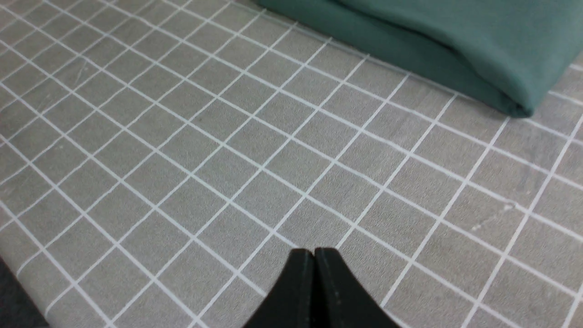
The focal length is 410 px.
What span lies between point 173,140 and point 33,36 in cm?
31.5

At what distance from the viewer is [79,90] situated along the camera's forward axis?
0.47 meters

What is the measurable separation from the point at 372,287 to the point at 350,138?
0.13 m

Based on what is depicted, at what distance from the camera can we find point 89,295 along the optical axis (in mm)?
314

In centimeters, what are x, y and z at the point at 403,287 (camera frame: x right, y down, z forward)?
(7.0, 7.8, 28.0)

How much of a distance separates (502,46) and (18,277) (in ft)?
1.42

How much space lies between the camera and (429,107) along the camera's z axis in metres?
0.36

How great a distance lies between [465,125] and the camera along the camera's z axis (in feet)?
1.14

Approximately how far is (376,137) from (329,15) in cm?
15.5

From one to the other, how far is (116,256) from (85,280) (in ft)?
0.09

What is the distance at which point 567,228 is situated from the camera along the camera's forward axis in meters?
0.29

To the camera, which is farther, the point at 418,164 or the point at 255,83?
the point at 255,83

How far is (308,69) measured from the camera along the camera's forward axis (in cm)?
42.4

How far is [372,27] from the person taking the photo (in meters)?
0.40

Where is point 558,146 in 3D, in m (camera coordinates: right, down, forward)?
(0.202, -0.020, 0.324)

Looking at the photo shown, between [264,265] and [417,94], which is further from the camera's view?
[417,94]

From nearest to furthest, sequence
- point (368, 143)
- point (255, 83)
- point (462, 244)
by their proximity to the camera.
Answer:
point (462, 244), point (368, 143), point (255, 83)

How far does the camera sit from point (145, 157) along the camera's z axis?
1.280 feet

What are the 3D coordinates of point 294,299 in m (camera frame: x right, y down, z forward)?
(-0.001, 0.027, 0.086)

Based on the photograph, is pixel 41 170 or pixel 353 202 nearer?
pixel 353 202

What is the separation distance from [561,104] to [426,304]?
0.688ft

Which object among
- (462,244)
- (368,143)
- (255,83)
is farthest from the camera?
(255,83)

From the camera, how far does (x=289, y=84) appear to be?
0.42 metres
